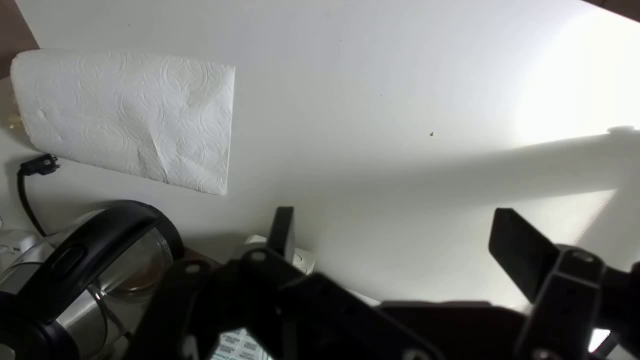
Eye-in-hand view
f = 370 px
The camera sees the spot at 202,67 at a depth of 47 centimetres.
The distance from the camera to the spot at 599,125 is 41 centimetres.
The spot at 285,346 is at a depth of 10 centimetres.
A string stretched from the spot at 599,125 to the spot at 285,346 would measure 46 centimetres.
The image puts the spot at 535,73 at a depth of 40 centimetres.
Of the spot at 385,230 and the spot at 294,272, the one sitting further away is the spot at 385,230.
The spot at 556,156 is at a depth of 43 centimetres.
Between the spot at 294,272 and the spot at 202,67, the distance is 42 centimetres.
